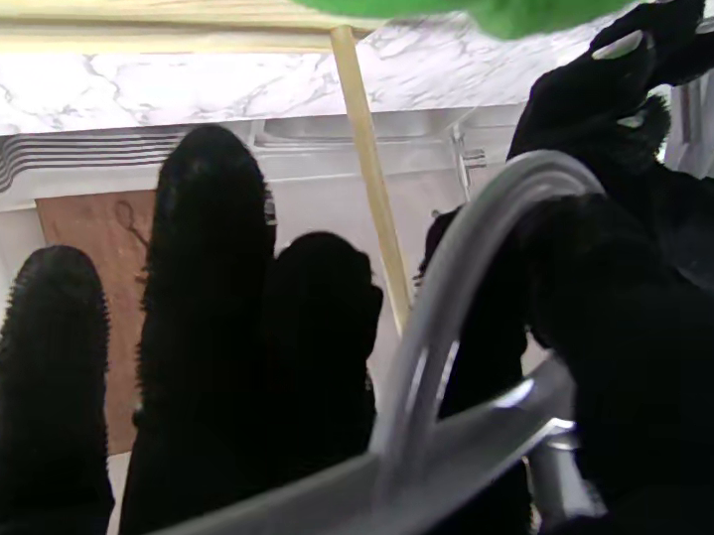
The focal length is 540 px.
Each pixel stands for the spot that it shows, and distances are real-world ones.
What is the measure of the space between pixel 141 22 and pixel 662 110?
248 millimetres

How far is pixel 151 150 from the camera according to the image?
1.734ft

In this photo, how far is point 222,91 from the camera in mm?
466

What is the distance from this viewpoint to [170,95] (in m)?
0.439

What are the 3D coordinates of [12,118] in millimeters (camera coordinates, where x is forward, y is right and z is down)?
(397, -268, -116)

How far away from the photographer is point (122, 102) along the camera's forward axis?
426 mm

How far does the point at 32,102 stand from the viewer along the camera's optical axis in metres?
0.378

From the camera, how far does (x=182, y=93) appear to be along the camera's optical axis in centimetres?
44.1

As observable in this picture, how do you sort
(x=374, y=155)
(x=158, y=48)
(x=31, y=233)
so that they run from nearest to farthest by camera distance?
1. (x=158, y=48)
2. (x=374, y=155)
3. (x=31, y=233)

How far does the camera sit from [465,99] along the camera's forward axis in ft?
2.623

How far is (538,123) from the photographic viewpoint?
0.192 meters

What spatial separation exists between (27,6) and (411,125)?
0.664 meters

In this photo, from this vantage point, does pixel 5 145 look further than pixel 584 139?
Yes

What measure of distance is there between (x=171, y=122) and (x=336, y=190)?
0.251 m

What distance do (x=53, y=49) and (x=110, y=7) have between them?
2.10 inches

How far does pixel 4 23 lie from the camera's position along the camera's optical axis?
9.40 inches

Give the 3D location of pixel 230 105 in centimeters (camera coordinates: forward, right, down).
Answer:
(51.2, -12.3, -15.7)

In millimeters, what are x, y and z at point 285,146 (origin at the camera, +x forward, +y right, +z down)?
(651, -88, -147)

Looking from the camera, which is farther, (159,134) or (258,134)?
(258,134)

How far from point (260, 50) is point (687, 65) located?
258 millimetres

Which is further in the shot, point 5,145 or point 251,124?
point 251,124

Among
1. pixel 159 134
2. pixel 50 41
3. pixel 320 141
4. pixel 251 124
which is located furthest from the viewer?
pixel 320 141

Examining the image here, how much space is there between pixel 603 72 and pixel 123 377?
17.84 inches
